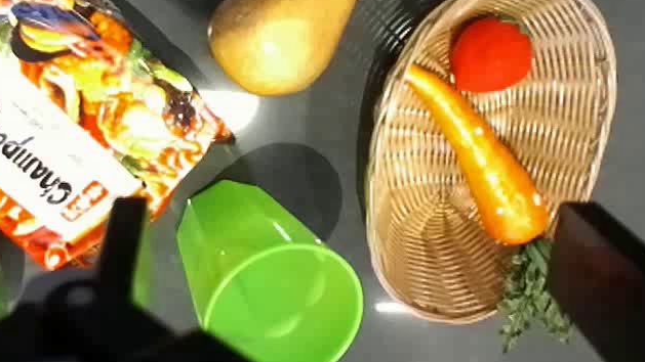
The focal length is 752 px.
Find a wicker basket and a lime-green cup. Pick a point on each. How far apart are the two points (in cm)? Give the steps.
Wicker basket: at (564, 104), depth ≈ 48.3 cm
Lime-green cup: at (236, 236), depth ≈ 39.9 cm
Offset across the image ≈ 22.6 cm
Depth offset = 48.3 - 39.9 = 8.4 cm
Straight-line distance = sqrt(offset across the image^2 + depth offset^2) = sqrt(22.6^2 + 8.4^2) = 24.1 cm
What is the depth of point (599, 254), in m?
0.14
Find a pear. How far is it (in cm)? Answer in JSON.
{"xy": [288, 21], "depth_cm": 38.3}
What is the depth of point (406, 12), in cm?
46.5
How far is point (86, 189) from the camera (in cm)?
41.5
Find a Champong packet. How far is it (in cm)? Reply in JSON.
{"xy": [40, 126], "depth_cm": 39.1}
